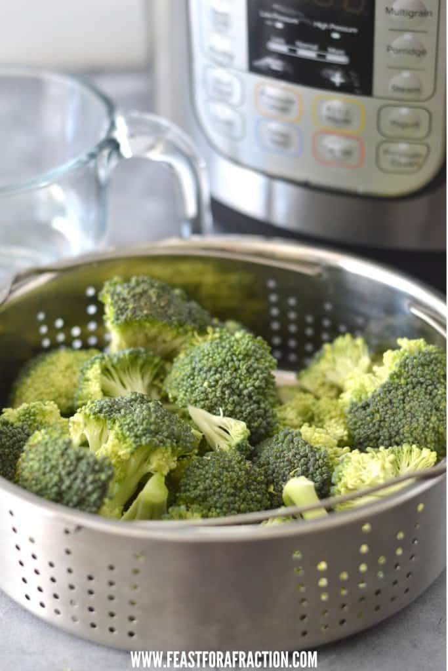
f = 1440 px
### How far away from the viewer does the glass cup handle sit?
Roughly 81.9 cm

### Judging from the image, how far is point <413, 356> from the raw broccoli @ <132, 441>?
Roughly 15.2 cm

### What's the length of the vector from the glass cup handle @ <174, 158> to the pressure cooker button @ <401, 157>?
Roughly 13.4 cm

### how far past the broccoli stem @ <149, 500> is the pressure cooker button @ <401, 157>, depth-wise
Roughly 13.6 cm

